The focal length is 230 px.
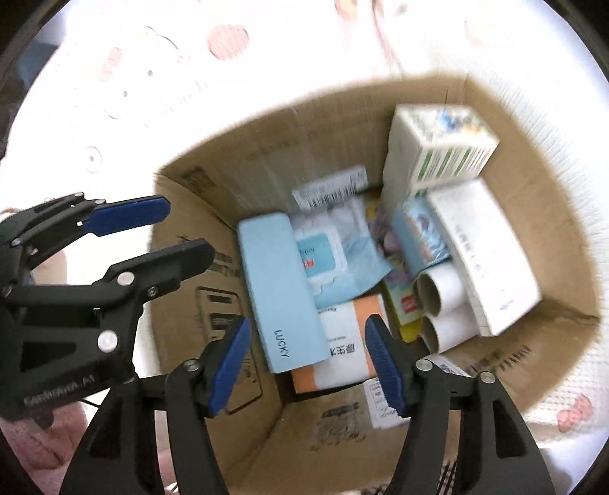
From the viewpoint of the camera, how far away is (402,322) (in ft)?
0.97

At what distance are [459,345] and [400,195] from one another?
0.20 metres

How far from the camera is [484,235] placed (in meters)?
0.20

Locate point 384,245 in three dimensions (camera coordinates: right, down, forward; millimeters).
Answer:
(111, -15, 315)

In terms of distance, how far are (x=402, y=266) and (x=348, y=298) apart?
0.296ft

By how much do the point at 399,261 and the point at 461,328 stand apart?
130mm

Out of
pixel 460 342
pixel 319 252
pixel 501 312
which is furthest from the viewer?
pixel 319 252

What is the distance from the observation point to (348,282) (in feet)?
0.98

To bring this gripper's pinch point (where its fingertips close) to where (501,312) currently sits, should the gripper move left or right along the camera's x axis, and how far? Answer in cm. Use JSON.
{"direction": "right", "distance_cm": 20.2}

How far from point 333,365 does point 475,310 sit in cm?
17.9

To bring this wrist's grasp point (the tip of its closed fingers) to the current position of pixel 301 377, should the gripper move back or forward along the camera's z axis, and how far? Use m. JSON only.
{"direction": "forward", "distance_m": 0.141}

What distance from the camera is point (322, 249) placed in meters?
0.32

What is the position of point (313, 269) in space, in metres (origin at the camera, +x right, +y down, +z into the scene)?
(0.011, 0.017, 0.313)

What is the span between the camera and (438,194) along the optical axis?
0.734 ft

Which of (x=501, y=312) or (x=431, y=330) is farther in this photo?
(x=431, y=330)

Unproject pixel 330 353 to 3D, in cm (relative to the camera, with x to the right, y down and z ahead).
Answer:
(3.2, 12.1, 27.4)

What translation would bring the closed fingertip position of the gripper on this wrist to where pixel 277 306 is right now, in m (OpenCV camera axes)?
(-0.033, 0.023, 0.141)

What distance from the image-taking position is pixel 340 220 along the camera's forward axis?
0.32 metres

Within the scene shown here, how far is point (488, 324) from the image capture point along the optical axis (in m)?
0.18

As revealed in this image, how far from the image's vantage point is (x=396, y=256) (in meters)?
0.31

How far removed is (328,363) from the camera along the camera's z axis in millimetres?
271

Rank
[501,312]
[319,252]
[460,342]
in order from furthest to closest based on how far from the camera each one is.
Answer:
[319,252] → [460,342] → [501,312]

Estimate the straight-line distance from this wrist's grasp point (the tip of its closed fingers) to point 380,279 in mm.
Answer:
189

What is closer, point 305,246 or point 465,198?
point 465,198

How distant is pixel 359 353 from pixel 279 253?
16.0 centimetres

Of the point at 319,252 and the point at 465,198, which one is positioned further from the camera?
the point at 319,252

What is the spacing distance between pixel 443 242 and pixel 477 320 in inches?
3.71
